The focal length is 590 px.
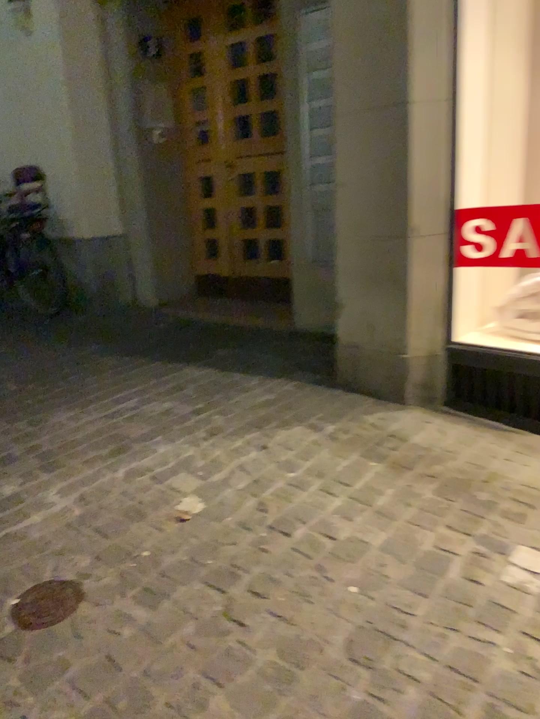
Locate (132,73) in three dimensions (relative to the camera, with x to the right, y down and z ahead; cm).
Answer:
(-97, -198, 422)

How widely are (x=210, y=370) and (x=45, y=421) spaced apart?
91 centimetres

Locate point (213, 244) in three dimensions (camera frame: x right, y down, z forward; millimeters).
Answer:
(-424, -827, 4562)

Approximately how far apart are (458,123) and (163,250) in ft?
8.60

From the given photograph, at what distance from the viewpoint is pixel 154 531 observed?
1893 millimetres

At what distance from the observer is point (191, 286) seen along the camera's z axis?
4820 mm

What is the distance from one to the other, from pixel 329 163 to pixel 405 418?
145 cm

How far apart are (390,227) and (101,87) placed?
270 centimetres

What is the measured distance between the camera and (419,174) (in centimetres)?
251

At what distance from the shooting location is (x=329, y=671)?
1.37 metres

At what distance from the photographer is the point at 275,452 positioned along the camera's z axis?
2.36 metres

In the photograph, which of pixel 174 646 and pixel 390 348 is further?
pixel 390 348

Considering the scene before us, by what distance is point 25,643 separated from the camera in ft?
4.87

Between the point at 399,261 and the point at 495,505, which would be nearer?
the point at 495,505

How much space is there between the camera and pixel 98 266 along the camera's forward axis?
4.45m

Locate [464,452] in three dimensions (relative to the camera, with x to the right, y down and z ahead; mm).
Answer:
(763, 394, 2316)

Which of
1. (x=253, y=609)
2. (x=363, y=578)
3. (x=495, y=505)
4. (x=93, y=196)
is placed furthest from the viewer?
(x=93, y=196)

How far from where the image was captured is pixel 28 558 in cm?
179

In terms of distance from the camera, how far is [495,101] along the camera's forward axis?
9.69 feet

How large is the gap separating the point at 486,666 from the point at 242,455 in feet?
3.92

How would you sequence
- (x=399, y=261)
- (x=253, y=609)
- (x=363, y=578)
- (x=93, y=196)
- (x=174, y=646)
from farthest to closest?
(x=93, y=196) → (x=399, y=261) → (x=363, y=578) → (x=253, y=609) → (x=174, y=646)

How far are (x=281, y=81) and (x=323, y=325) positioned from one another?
149cm

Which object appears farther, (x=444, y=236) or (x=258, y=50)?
(x=258, y=50)
